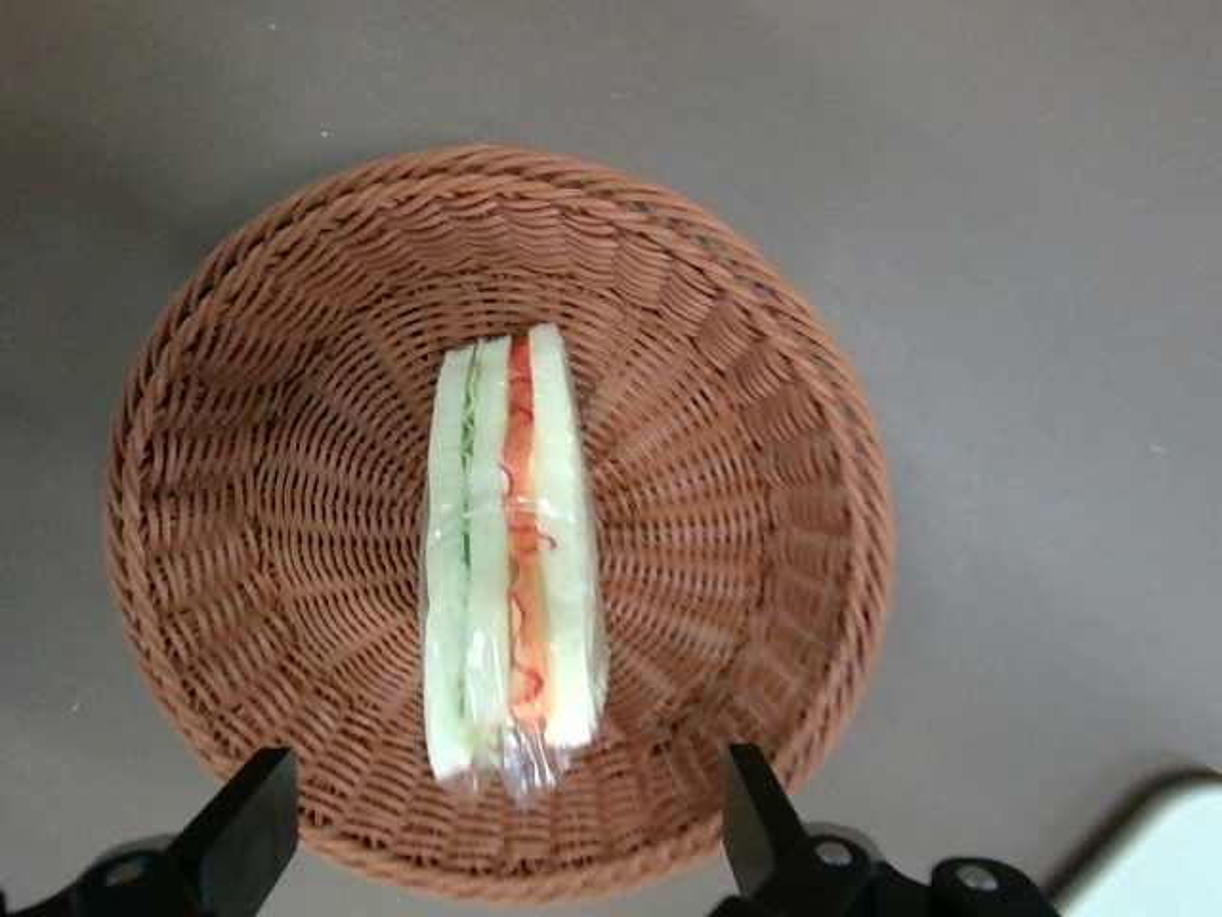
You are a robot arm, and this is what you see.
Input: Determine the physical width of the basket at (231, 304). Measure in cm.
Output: 29.1
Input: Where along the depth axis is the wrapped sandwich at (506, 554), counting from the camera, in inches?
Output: 9.0
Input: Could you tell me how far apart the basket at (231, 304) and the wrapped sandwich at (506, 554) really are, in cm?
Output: 13.7
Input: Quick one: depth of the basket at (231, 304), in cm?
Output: 26.2
